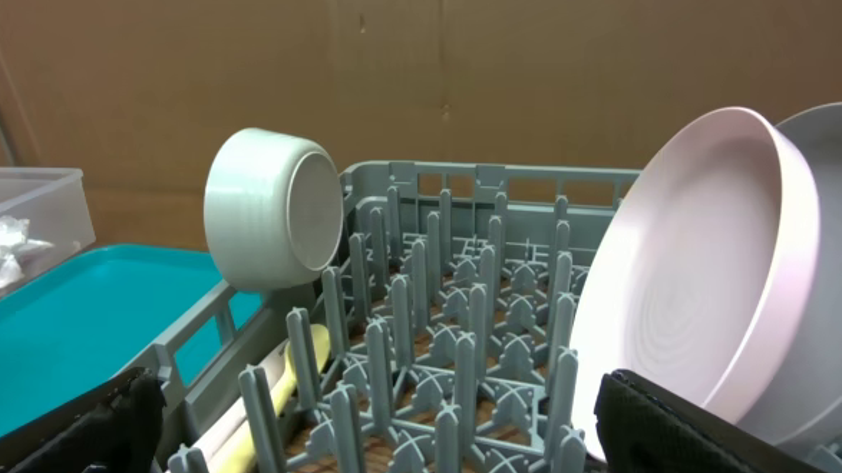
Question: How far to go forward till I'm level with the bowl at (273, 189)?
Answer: 0.191m

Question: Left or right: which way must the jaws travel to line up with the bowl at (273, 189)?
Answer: Left

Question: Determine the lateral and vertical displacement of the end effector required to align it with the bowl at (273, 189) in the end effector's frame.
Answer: 0.065m to the left, then 0.027m down

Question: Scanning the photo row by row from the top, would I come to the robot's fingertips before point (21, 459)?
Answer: Yes

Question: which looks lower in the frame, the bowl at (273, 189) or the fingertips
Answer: The fingertips

